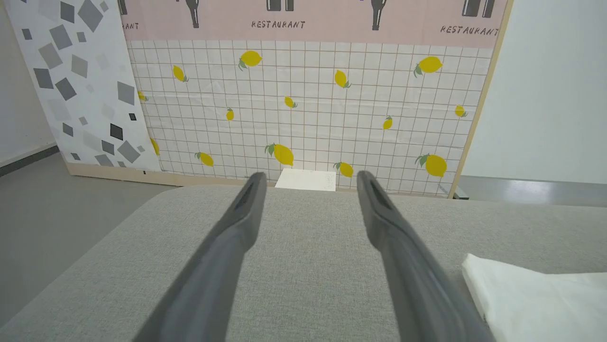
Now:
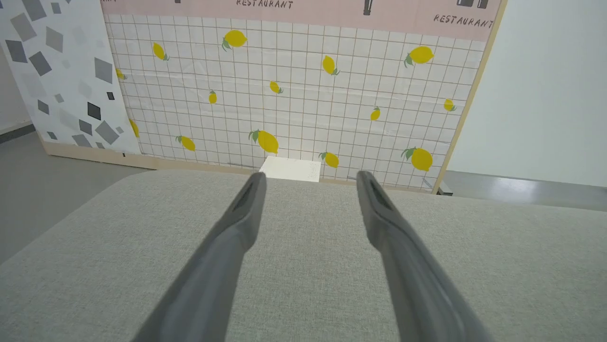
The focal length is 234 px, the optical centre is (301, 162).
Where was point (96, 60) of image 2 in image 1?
[118, 83]
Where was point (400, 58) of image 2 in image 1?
[409, 69]
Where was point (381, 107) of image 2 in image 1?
[393, 116]
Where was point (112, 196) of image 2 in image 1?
[152, 212]
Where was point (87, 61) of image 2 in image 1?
[110, 84]
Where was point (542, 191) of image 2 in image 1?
[557, 191]
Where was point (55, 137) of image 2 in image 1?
[78, 158]
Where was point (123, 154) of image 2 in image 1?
[144, 171]
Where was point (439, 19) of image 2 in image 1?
[445, 30]
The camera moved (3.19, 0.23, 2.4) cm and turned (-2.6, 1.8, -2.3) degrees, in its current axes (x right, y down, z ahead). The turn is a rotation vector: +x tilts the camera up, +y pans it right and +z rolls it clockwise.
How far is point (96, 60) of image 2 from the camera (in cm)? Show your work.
Same point in image 1: (118, 83)
Lens distortion: too large to triangulate
Depth ≈ 84.5 cm
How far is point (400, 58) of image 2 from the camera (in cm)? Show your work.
Same point in image 1: (409, 69)
Lens distortion: small
With the camera's turn undone = (409, 69) rotated by (2.6, -1.8, 2.3) degrees = (406, 62)
Parallax in x = 406 - 400 = 6 px, too small to triangulate
Depth ≈ 73.3 cm
